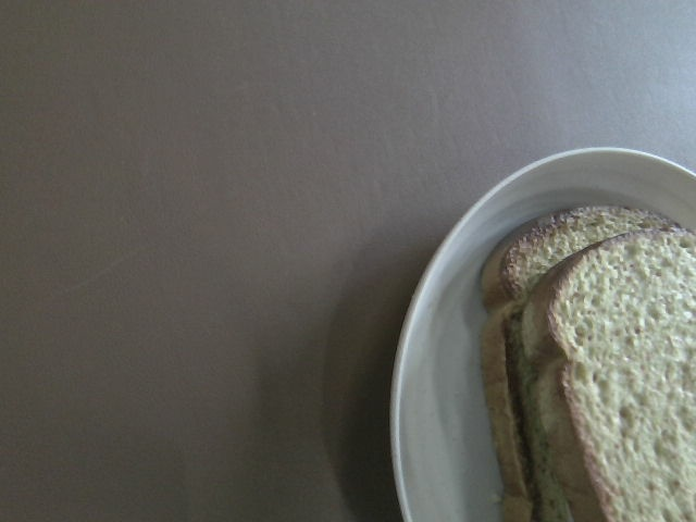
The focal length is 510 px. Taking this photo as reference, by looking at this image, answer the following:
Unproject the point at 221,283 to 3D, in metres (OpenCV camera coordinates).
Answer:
(-0.043, 0.007, 0.171)

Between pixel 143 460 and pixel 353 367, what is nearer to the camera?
pixel 143 460

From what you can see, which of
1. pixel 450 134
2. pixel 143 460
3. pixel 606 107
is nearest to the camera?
pixel 143 460

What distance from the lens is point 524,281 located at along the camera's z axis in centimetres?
18.4

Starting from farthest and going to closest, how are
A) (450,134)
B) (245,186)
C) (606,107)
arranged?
1. (606,107)
2. (450,134)
3. (245,186)

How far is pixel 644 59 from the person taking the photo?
244 mm

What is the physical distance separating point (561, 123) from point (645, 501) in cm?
15.2

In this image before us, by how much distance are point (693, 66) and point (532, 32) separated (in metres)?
0.098

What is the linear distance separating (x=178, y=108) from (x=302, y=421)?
0.116 meters

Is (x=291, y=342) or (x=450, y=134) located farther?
(x=450, y=134)

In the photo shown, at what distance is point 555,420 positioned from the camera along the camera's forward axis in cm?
16.2

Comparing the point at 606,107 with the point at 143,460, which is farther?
the point at 606,107

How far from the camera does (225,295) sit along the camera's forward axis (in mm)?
171

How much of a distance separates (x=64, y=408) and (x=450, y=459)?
0.128 m

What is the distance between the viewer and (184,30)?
0.178 m

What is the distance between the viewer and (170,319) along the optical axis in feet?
0.541

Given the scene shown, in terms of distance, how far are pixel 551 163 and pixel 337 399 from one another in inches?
4.62

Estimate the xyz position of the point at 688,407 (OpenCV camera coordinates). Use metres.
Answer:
(0.112, 0.047, 0.166)

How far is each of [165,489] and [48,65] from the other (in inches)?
5.54

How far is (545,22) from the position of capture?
8.97 inches

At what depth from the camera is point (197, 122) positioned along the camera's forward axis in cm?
17.5

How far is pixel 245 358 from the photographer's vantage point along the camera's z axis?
0.171m

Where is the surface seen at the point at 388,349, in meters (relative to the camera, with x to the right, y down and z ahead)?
(0.015, 0.032, 0.186)
